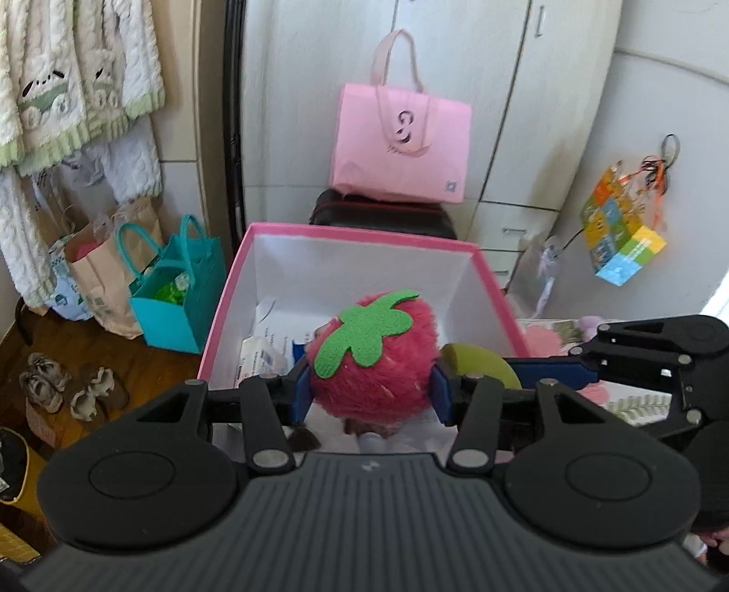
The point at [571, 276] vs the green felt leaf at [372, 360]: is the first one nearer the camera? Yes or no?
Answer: no
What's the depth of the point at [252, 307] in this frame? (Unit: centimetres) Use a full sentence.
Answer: The camera sees the point at [252, 307] at a depth of 29.5 cm.
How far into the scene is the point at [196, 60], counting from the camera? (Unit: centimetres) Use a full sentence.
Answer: The camera's distance to the point at [196, 60] comes out to 70.0 cm.
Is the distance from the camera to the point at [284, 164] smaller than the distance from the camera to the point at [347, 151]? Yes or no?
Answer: no
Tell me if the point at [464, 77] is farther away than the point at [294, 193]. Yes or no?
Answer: no
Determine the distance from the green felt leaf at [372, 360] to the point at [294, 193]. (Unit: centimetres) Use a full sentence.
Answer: The green felt leaf at [372, 360] and the point at [294, 193] sit about 85.5 cm from each other.
